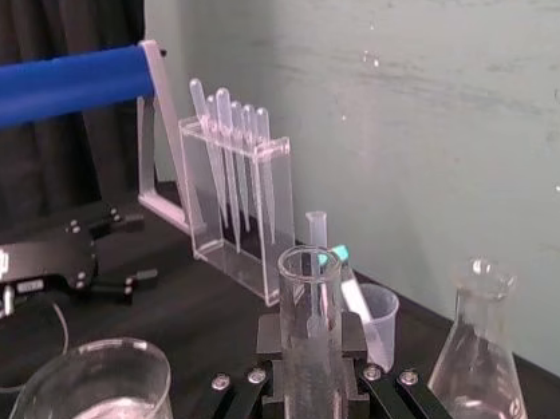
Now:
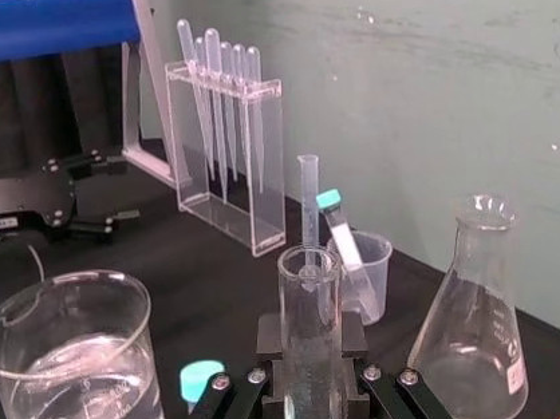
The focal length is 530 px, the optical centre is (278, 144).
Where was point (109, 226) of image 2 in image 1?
[128, 287]
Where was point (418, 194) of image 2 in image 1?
[428, 232]
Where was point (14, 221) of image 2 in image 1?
[40, 284]
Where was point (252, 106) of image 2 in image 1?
[262, 164]
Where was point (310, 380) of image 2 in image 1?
moved
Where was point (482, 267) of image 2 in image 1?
[482, 329]
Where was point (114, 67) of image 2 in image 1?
[129, 112]
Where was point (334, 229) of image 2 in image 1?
[343, 284]
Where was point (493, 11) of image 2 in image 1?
[494, 57]
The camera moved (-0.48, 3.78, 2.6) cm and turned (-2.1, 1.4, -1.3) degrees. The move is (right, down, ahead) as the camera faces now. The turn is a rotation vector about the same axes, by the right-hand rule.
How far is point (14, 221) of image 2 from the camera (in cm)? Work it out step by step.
Match in image 1: (40, 284)
Lens distortion: small
With the camera's turn undone = (40, 284) rotated by (2.1, -1.4, 1.3) degrees = (24, 259)
Disparity in y = 259 − 221 = 38 px
Pixels from centre = 259 − 144 = 115 px
Depth = (focal length × move down − pixels from centre × move ahead) ÷ disparity = (530 × 3.78 − 115 × 2.6) ÷ 38 = (2003.4 − 299) ÷ 38 = 1704.4 ÷ 38 = 44.9 cm
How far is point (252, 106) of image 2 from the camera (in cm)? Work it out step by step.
Match in image 1: (262, 164)
Lens distortion: small
With the camera's turn undone = (262, 164) rotated by (2.1, -1.4, 1.3) degrees = (249, 144)
Disparity in y = 144 − 106 = 38 px
Pixels from centre = 144 − 144 = 0 px
Depth = (focal length × move down − pixels from centre × move ahead) ÷ disparity = (530 × 3.78 − 0 × 2.6) ÷ 38 = (2003.4 − 0) ÷ 38 = 2003.4 ÷ 38 = 52.7 cm
